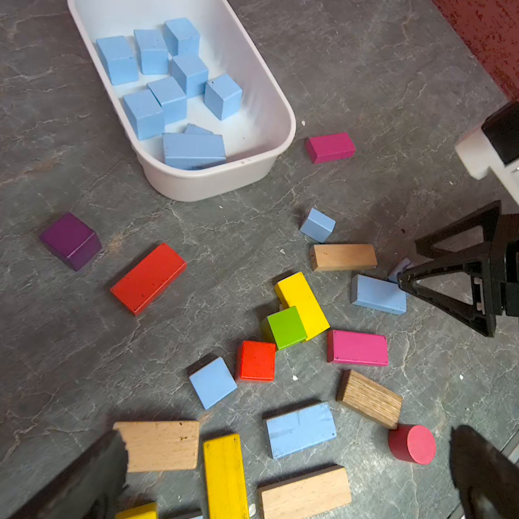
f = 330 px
> If the blue cube near column 141, row 105 shifted slightly left in the frame, would the horizontal distance between the blue cube near column 141, row 105 and the brown block near column 368, row 397 shrink?
(A) yes
(B) no
B
> Which arrow key, right or left, moves a cursor on this image from the small blue block near column 303, row 428 toward the blue cube near column 141, row 105?
(A) left
(B) right
A
> Should someone behind the camera, looking the same way, grab the brown block near column 368, row 397 with their left or right hand to avoid reaching across their body?
(A) left
(B) right
B
